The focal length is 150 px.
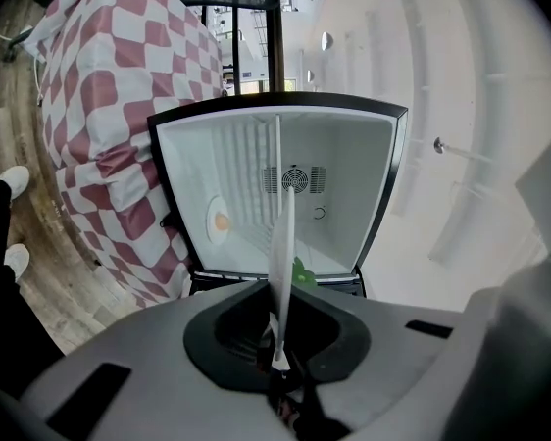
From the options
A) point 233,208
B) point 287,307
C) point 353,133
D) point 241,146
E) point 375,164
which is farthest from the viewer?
point 233,208

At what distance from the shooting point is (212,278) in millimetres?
369

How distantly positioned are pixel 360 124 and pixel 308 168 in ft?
0.634

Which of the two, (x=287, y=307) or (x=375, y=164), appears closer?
(x=287, y=307)

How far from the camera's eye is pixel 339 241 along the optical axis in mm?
421

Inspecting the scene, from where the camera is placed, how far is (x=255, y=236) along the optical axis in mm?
496

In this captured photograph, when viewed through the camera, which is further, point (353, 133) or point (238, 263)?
point (238, 263)

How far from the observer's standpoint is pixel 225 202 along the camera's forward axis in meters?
0.501

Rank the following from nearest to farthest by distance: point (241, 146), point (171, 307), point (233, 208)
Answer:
1. point (171, 307)
2. point (241, 146)
3. point (233, 208)

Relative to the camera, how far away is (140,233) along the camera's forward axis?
22.4 centimetres

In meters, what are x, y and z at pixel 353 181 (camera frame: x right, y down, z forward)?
(0.192, -0.093, 0.331)

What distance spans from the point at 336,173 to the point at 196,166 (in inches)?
15.52

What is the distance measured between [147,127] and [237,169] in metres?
0.270

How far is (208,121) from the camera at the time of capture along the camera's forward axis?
0.647ft

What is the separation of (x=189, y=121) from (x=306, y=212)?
0.425 m

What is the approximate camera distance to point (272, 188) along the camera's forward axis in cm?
46.9

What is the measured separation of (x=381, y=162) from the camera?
22.1 cm

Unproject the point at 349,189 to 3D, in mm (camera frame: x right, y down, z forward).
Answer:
(191, -78, 354)

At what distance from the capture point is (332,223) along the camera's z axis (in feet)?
1.559

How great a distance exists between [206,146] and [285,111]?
0.868 feet

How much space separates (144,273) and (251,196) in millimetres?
373

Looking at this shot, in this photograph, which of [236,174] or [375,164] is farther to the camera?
[236,174]

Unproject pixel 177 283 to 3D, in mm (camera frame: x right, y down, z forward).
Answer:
(-252, 169, 331)
